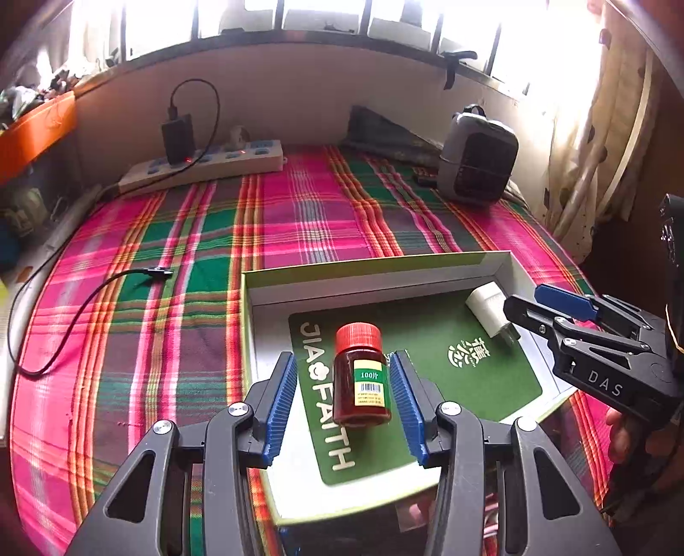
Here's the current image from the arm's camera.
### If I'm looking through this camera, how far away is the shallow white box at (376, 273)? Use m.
0.193

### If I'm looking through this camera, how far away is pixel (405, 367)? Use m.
0.102

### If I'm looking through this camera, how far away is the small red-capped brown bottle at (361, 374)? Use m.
0.127

